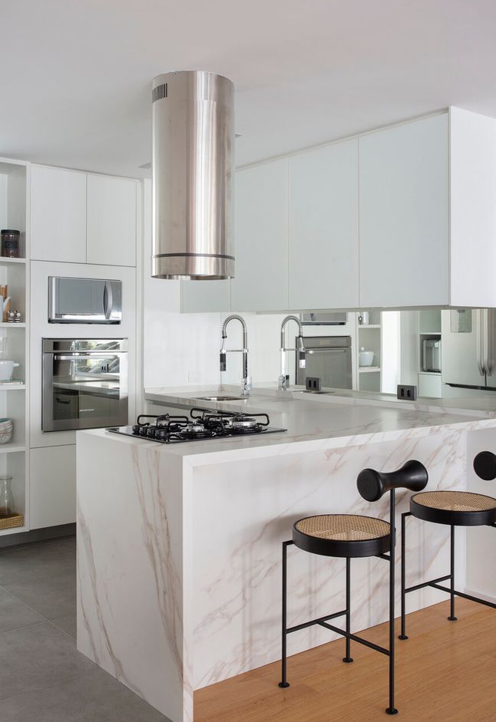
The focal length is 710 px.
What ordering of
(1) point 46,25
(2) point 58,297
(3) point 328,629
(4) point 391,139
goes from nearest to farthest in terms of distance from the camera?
1. (1) point 46,25
2. (3) point 328,629
3. (4) point 391,139
4. (2) point 58,297

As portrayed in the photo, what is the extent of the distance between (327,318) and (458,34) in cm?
196

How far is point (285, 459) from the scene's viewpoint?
2.91 meters

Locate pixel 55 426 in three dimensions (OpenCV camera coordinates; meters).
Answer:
(-1.24, 0.43, 4.57)

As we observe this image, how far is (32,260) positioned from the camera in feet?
14.7

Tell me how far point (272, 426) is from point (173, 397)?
5.29ft

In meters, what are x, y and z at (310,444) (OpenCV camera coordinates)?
(0.24, 0.32, 2.67)

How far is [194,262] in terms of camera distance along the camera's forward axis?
2.88 m

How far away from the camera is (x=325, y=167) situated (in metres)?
3.90

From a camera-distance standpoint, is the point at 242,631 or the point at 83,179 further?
the point at 83,179

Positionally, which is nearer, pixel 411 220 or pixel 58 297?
pixel 411 220

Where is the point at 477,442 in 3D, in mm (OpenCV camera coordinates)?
(1127, 400, 3458)

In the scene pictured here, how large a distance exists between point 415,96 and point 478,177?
0.49m

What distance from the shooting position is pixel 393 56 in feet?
8.80

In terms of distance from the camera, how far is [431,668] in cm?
277

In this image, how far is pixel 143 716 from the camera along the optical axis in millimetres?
2464

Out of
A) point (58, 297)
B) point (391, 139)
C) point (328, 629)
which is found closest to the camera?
point (328, 629)

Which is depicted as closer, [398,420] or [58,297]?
[398,420]

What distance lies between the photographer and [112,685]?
2683 millimetres

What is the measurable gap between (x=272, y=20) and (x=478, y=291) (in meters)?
1.58

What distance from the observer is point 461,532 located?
11.6 feet

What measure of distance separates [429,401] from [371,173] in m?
1.20

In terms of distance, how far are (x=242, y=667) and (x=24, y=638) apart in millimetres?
997
